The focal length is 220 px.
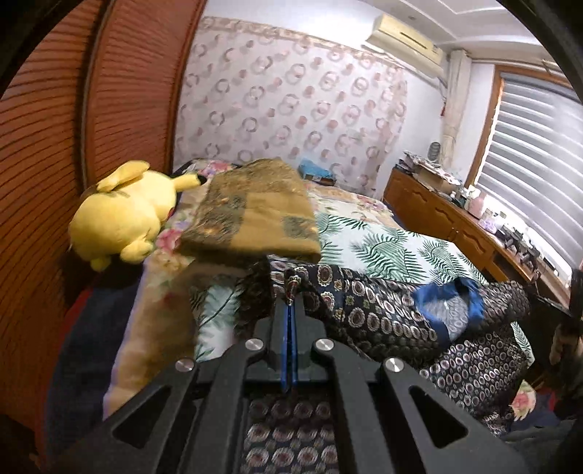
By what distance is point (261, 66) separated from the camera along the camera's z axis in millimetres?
1512

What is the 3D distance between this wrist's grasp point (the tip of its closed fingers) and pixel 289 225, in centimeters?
18.8

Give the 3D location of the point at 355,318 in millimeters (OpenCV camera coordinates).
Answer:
(39, 46, 124)

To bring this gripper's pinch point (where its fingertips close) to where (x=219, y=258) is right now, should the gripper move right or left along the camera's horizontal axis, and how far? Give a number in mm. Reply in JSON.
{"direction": "left", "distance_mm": 84}

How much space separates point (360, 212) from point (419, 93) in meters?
1.720

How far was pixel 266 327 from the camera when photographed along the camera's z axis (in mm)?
89

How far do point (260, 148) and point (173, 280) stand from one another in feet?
5.709

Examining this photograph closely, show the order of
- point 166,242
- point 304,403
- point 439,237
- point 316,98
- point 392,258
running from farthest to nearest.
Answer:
point 316,98
point 439,237
point 166,242
point 392,258
point 304,403

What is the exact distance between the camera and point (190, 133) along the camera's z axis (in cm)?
176.3

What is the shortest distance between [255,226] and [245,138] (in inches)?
73.71

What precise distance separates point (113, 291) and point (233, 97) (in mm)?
1871

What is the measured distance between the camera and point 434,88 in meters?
1.646

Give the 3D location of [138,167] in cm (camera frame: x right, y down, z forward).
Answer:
(-44.7, -21.9, 52.1)

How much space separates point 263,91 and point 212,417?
2.131 meters

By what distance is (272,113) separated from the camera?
1.779 meters

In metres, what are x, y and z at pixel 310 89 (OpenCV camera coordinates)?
(0.190, -1.382, 1.687)

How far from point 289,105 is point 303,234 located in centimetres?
191.4

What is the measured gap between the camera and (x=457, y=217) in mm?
1325

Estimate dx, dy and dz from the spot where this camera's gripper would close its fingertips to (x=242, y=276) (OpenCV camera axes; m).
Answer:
(-0.058, 0.007, 0.138)

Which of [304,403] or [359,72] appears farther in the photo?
[359,72]

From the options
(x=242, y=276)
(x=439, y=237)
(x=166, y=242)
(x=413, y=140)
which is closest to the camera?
(x=242, y=276)

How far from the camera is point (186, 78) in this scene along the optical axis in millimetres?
1452

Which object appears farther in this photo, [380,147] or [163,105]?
[380,147]

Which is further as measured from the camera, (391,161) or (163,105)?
(391,161)

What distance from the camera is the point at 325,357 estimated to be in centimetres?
6.9

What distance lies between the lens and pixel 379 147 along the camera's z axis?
200.5 cm

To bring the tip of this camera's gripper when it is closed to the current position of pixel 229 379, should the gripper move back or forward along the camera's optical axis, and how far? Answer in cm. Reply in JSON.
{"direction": "back", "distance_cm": 7.3}
